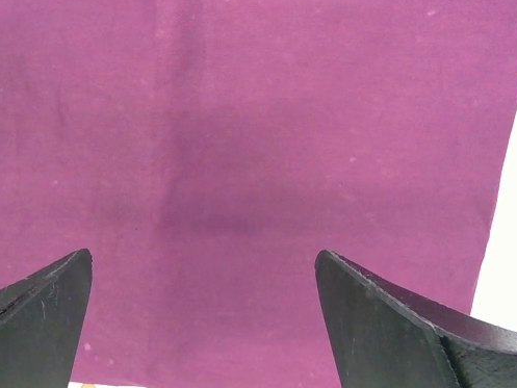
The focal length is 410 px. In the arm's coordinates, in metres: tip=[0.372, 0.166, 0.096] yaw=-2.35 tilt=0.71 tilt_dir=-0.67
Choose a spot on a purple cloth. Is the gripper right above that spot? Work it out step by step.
Purple cloth: at (206, 121)
Spot straight below the gripper: (218, 220)
Gap right in the image ~ -0.007 m
Gap up in the image ~ 0.054 m
Image right, in the arm's axes = (cos(yaw), sin(yaw)) = (cos(-2.35), sin(-2.35)) = (-0.703, -0.711)
Image up, in the arm's axes = (-sin(yaw), cos(yaw)) = (0.711, -0.703)
Move = gap right * image right + gap up * image up = -0.007 * (-0.703, -0.711) + 0.054 * (0.711, -0.703) = (0.043, -0.033) m
New position = tip + move = (0.372, 0.166) + (0.043, -0.033) = (0.415, 0.133) m
Distance to move = sqrt(0.043**2 + (-0.033)**2) = 0.054 m
Lined up (within 0.02 m)? 0.054 >= 0.02, so no
